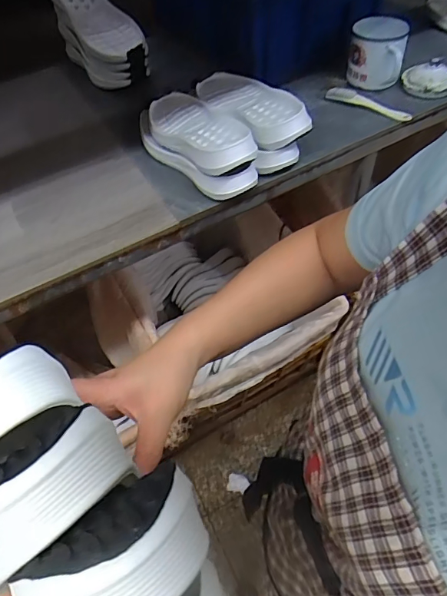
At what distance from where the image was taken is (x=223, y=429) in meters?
1.442

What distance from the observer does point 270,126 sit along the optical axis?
0.683 m

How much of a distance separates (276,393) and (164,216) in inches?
35.72

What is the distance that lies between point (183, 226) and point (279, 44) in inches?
17.13

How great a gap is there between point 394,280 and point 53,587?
247 mm

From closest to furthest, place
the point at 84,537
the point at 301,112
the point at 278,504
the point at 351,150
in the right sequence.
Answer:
the point at 84,537 → the point at 278,504 → the point at 301,112 → the point at 351,150

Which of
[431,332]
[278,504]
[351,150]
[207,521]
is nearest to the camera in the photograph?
[431,332]

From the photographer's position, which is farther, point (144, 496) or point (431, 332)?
point (431, 332)

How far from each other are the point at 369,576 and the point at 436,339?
5.50 inches

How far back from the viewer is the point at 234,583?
122.6 cm

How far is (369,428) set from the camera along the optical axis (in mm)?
268

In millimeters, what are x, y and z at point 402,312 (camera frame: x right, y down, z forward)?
(110, 9, 275)

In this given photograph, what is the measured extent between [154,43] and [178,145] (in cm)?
52.7

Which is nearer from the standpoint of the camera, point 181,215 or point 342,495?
point 342,495

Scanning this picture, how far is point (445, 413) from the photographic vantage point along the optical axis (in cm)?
25.4

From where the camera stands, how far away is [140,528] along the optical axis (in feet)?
0.583

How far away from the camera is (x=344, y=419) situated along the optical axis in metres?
0.291

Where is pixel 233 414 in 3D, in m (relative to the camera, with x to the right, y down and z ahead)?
(0.033, 0.367, 1.406)

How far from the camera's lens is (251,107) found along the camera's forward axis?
75.6 centimetres

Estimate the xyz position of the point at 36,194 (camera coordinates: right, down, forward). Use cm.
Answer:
(-31.5, -17.4, 75.2)

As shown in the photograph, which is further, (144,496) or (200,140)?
(200,140)

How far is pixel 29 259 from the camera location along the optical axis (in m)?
0.659

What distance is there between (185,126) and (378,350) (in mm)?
606
